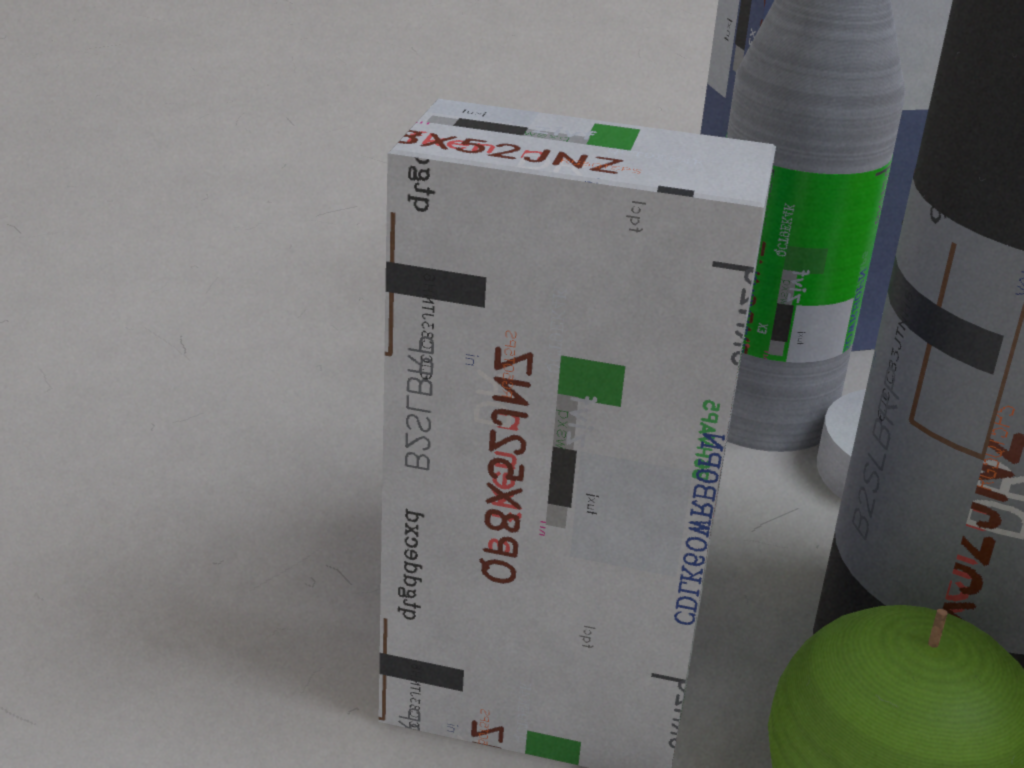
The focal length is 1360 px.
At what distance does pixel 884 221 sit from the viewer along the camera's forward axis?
57.5 centimetres

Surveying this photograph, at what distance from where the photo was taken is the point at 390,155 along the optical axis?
11.99 inches

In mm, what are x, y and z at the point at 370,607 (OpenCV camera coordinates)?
(-45, 71, 435)

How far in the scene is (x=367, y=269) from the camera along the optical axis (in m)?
0.65

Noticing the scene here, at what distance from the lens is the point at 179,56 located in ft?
3.00

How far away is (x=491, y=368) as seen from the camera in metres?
0.33

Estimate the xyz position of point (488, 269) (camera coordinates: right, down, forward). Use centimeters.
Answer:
(-0.5, -2.6, 31.3)

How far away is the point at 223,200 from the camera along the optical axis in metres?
0.71

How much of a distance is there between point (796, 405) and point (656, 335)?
8.82 inches

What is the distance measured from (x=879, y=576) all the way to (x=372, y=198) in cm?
41.1

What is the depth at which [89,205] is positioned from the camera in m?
0.69

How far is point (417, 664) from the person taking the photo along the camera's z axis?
1.235 ft

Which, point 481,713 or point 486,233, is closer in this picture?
point 486,233

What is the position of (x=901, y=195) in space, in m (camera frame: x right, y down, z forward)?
(0.163, -0.079, 0.571)

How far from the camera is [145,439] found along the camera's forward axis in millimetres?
511

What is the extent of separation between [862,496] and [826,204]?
13.0cm

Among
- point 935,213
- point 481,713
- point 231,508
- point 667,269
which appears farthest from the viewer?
point 231,508

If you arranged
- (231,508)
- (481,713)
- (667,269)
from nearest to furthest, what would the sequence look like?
1. (667,269)
2. (481,713)
3. (231,508)

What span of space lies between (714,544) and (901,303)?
0.463 ft

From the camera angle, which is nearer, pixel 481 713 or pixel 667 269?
pixel 667 269

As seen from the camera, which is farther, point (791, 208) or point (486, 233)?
point (791, 208)

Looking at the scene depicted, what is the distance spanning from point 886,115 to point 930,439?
6.10 inches

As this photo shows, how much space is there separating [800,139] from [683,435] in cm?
18.5
